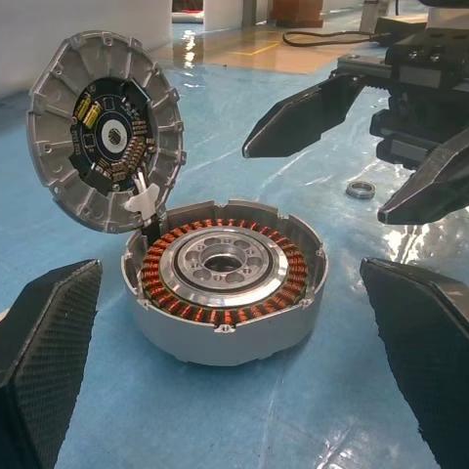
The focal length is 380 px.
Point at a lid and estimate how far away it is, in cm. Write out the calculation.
Location: (106, 124)
Edges: (98, 32), (112, 231)
Size in pixels = sqrt((112 - 98)**2 + (231 - 32)**2) = 199 px
Real size ~ 9.0 cm
Depth = focal length * real size / size in pixels = 380 * 9.0 / 199 = 17.2 cm
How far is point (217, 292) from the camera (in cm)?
16.4
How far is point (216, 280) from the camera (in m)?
0.170
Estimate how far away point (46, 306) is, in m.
0.072
